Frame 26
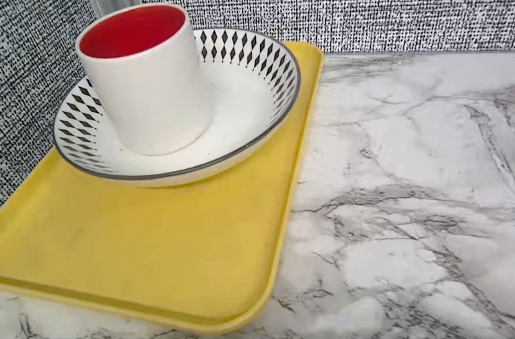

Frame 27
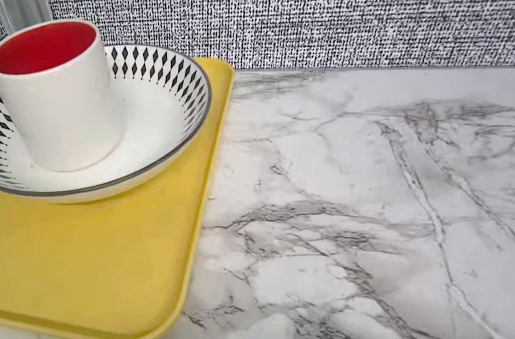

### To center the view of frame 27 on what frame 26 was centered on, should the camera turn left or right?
left

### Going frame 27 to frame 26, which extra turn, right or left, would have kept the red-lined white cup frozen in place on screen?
right

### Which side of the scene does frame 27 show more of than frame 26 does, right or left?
right

